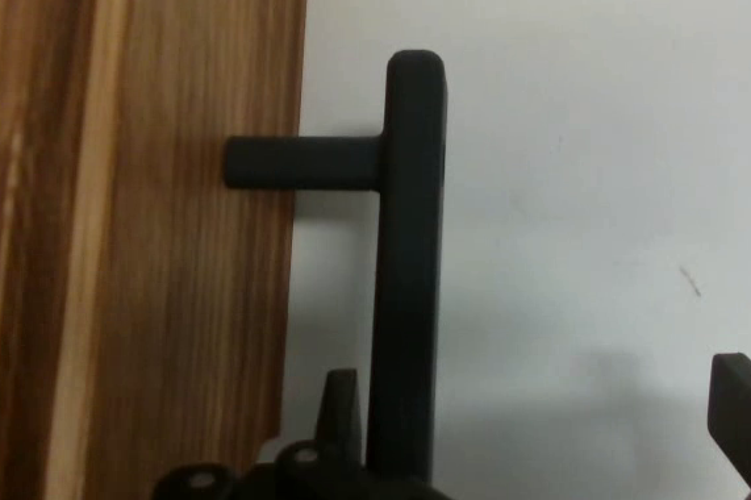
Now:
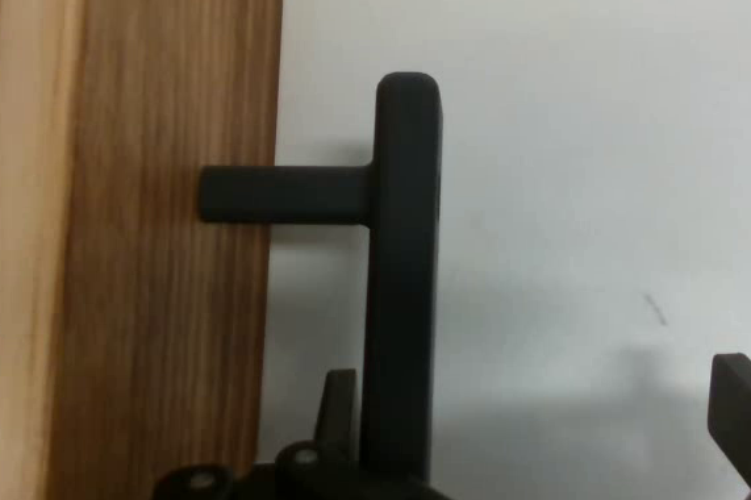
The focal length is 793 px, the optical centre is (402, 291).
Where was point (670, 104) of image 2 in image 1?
[705, 87]
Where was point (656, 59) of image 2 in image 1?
[692, 46]
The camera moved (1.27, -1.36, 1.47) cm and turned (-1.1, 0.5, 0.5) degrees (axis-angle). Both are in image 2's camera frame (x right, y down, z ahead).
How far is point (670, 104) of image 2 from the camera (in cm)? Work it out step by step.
Match in image 1: (705, 87)
Lens distortion: small
Corrected for the turn = (705, 87) rotated by (1.1, -0.5, -0.5) degrees = (697, 69)
Parallax in y = 69 - 104 = -35 px
Pixels from centre = 69 - 291 = -222 px
Depth = (focal length * move down - pixels from centre * move ahead) / parallax = (793 * (-1.36) - (-222) * 1.47) / (-35) = (-1078.48 - (-326.34)) / (-35) = -752.14 / (-35) = 21.5 cm
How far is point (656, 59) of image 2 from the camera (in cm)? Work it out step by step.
Match in image 1: (692, 46)
Lens distortion: small
Corrected for the turn = (692, 46) rotated by (1.1, -0.5, -0.5) degrees = (684, 28)
Parallax in y = 28 - 59 = -31 px
Pixels from centre = 28 - 291 = -263 px
Depth = (focal length * move down - pixels from centre * move ahead) / parallax = (793 * (-1.36) - (-263) * 1.47) / (-31) = (-1078.48 - (-386.61)) / (-31) = -691.87 / (-31) = 22.3 cm
